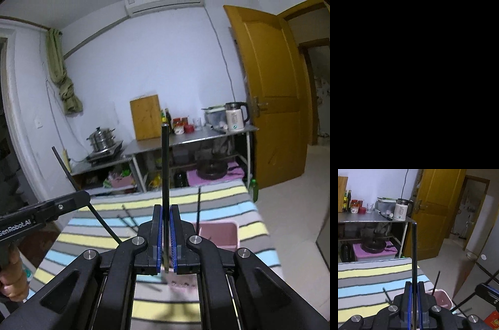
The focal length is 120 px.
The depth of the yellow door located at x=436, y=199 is 5.2ft.
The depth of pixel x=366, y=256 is 4.0ft.
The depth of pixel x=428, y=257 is 7.2ft.
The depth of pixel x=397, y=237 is 5.4ft.
